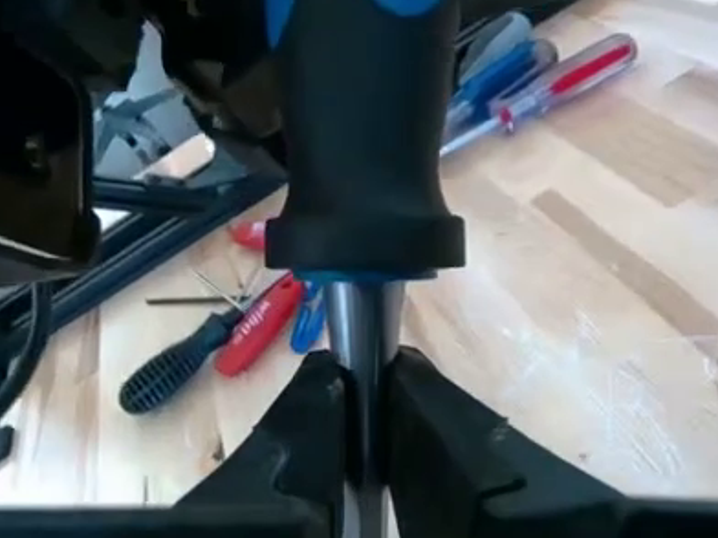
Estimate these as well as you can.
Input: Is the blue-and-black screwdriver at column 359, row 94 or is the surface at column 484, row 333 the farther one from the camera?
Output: The surface at column 484, row 333
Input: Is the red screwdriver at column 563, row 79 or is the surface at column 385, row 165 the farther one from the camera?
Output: The red screwdriver at column 563, row 79
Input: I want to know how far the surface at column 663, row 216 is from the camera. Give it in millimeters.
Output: 291mm
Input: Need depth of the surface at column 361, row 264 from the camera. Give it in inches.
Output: 3.6in
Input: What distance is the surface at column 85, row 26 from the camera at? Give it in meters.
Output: 0.107m
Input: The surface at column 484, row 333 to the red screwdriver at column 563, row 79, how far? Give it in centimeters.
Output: 16.1cm
